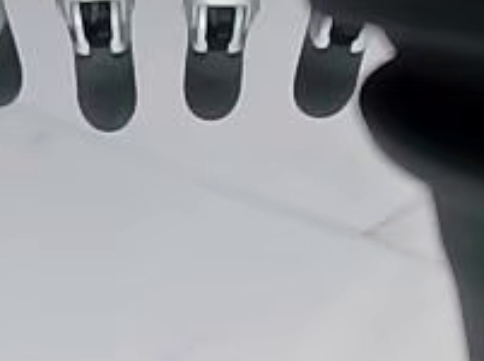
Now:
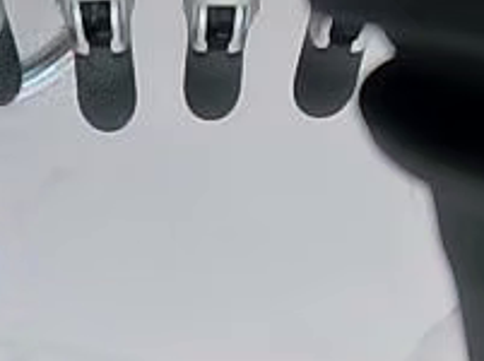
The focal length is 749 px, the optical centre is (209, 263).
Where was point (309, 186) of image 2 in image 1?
out of view
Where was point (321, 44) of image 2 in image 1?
on the gripper
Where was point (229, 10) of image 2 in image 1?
on the gripper
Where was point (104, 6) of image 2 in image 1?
on the gripper
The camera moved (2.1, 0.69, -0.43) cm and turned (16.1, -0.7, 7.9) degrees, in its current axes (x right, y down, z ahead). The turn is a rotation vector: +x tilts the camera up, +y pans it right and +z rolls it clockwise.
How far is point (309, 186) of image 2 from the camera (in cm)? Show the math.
In image 1: out of view, so can't triangulate
Depth by eye ≈ 58.0 cm
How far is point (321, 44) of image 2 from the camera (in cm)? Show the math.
In image 1: it moves with the camera, so can't triangulate
Depth by eye ≈ 13.6 cm
